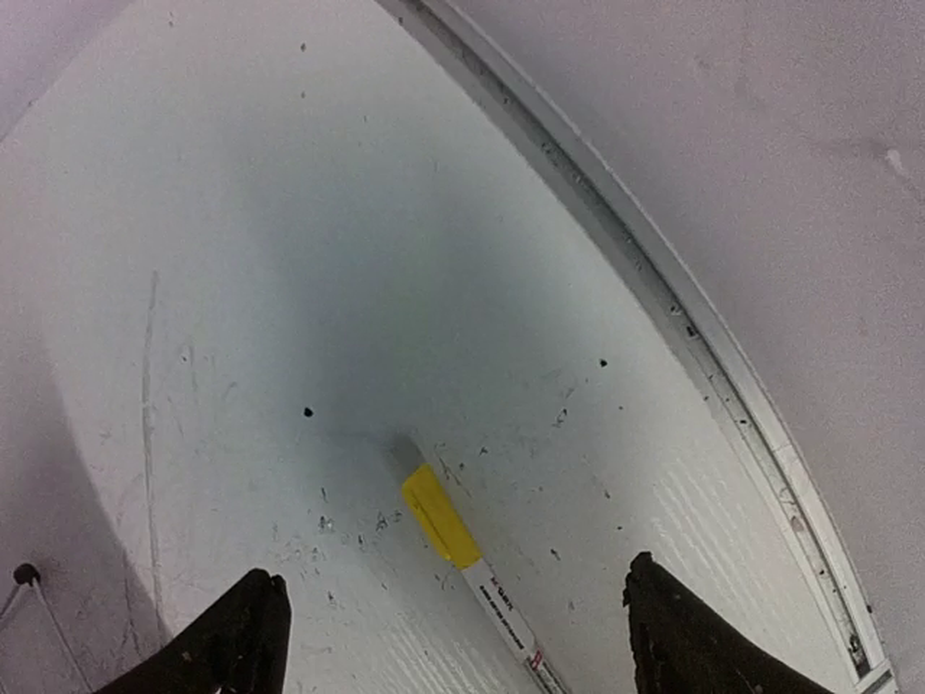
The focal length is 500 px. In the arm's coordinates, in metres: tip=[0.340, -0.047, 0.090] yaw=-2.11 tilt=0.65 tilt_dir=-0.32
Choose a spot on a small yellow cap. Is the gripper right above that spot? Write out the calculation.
Small yellow cap: at (422, 490)
Spot straight below the gripper: (498, 518)
Error right in the picture ≈ -0.030 m
Error up in the picture ≈ 0.011 m
Picture right, in the arm's axes = (cos(yaw), sin(yaw)) = (cos(-2.11), sin(-2.11)) = (-0.513, -0.858)
Picture up, in the arm's axes = (-sin(yaw), cos(yaw)) = (0.858, -0.513)
Move = error right × picture right + error up × picture up = -0.030 × (-0.513, -0.858) + 0.011 × (0.858, -0.513) = (0.025, 0.020) m
Goal = tip + move = (0.340, -0.047) + (0.025, 0.020) = (0.365, -0.027) m
Distance to move = √(0.025² + 0.020²) = 0.032 m
Lined up (within 0.02 m)? 0.032 ≥ 0.02, so no
